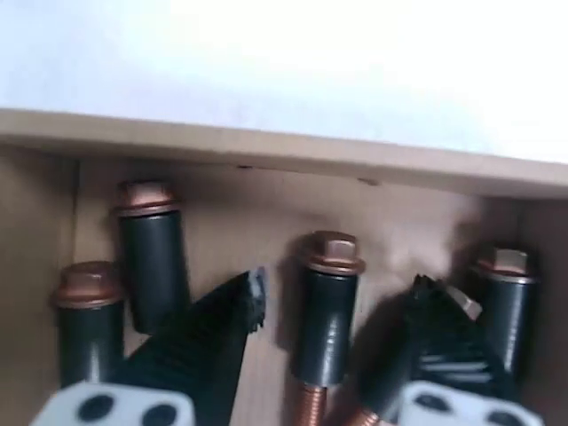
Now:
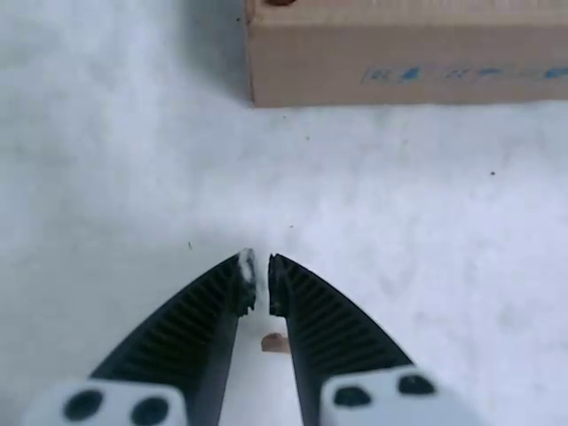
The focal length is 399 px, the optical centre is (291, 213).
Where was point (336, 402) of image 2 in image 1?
on the gripper
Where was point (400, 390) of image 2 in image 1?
on the gripper
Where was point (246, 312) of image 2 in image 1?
on the gripper
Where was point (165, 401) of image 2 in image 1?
on the gripper
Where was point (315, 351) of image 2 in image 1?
on the gripper
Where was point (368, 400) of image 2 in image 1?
on the gripper
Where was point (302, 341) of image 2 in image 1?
on the gripper
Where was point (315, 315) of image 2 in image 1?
on the gripper
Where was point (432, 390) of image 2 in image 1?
on the gripper
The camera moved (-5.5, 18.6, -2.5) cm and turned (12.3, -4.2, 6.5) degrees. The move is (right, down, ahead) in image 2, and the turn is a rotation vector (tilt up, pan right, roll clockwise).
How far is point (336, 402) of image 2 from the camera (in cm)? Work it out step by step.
Match in image 1: it moves with the camera, so can't triangulate
Depth by eye ≈ 7.6 cm
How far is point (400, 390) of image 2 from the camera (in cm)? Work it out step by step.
Match in image 1: it moves with the camera, so can't triangulate
Depth by eye ≈ 7.8 cm
